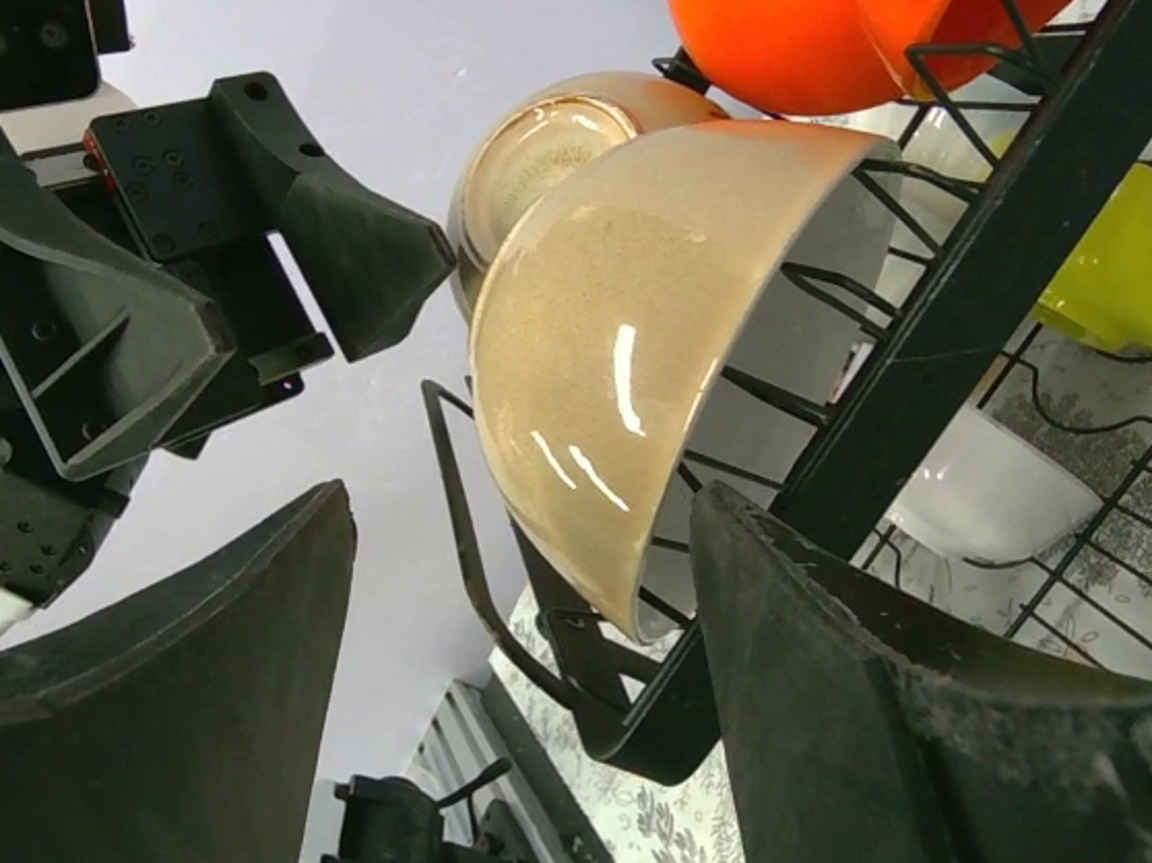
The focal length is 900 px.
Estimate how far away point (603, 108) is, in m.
0.25
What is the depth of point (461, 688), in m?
0.87
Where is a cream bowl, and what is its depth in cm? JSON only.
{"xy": [641, 298], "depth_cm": 14.9}
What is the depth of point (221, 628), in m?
0.09
